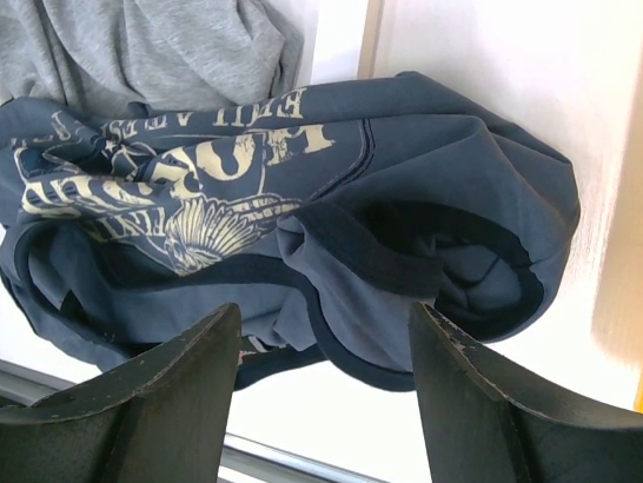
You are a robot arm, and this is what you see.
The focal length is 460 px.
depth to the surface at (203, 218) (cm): 25.5
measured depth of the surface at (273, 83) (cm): 28.3
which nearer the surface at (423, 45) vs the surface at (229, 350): surface at (229, 350)
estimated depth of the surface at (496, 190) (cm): 21.1
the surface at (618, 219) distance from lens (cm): 22.7
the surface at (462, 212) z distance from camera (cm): 22.6
